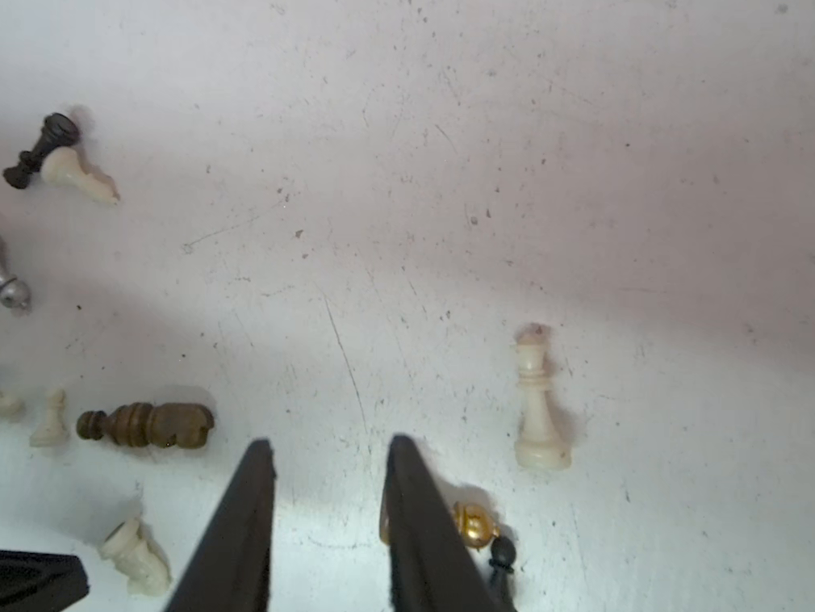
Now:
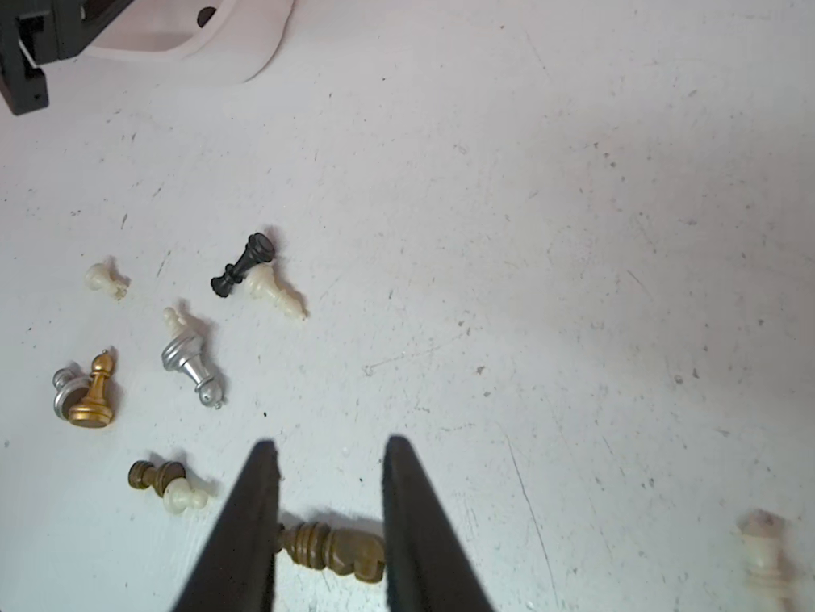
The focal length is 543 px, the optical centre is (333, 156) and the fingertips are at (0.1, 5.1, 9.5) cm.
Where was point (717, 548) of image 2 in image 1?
[498, 360]
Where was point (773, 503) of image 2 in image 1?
[543, 315]
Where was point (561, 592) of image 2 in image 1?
[370, 422]
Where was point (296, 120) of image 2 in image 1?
out of view
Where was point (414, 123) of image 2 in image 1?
out of view
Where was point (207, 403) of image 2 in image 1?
[11, 304]
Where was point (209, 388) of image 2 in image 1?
[12, 288]
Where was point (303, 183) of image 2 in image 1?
[108, 55]
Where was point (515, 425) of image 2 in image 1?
[331, 282]
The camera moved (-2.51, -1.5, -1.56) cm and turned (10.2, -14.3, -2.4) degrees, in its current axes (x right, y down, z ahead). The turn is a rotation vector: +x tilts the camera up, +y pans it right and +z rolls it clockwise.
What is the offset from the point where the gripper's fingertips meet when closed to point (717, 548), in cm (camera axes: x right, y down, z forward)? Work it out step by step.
Same point in image 1: (498, 360)
Lens distortion: small
With the camera's turn undone = (498, 360) rotated by (-10.2, 14.3, 2.4) degrees = (675, 527)
Shift in x = 675 - 717 = -42 px
Pixels from centre = 675 - 333 = 342 px
Depth = (focal length * move right - pixels from centre * move ahead) / shift = (543 * (-2.51) - 342 * (-1.56)) / (-42) = (-1362.93 - (-533.52)) / (-42) = -829.41 / (-42) = 19.7 cm
Right of the camera ≈ 14.0 cm
Down from the camera ≈ 13.3 cm
Offset = (right, down, depth) - fingertips = (14.0, 13.3, 19.7) - (0.1, 5.1, 9.5) = (13.9, 8.2, 10.2) cm
If I closed now, would that point be between the fingertips? no
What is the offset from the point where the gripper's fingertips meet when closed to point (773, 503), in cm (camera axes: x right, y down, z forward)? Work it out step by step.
Same point in image 1: (543, 315)
Lens distortion: small
With the camera's turn undone = (543, 315) rotated by (-10.2, 14.3, 2.4) degrees = (735, 476)
Shift in x = 735 - 773 = -38 px
Pixels from centre = 735 - 333 = 402 px
Depth = (focal length * move right - pixels from centre * move ahead) / shift = (543 * (-2.51) - 402 * (-1.56)) / (-38) = (-1362.93 - (-627.12)) / (-38) = -735.81 / (-38) = 19.4 cm
Right of the camera ≈ 15.8 cm
Down from the camera ≈ 11.6 cm
Offset = (right, down, depth) - fingertips = (15.8, 11.6, 19.4) - (0.1, 5.1, 9.5) = (15.7, 6.5, 9.9) cm
If I closed now, would that point be between the fingertips? no
